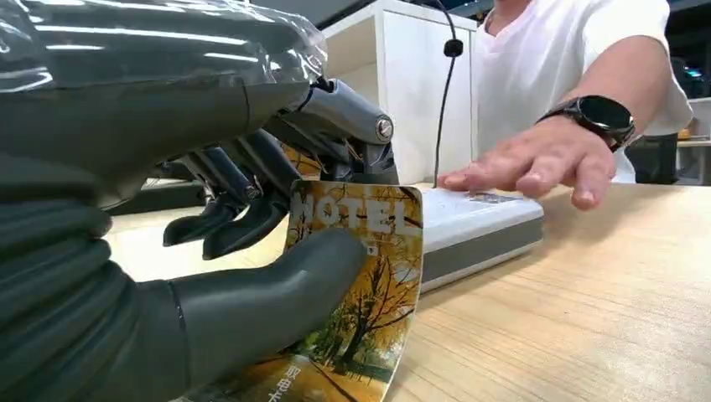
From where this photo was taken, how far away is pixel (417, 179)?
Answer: Roughly 21.2 inches from the viewpoint.
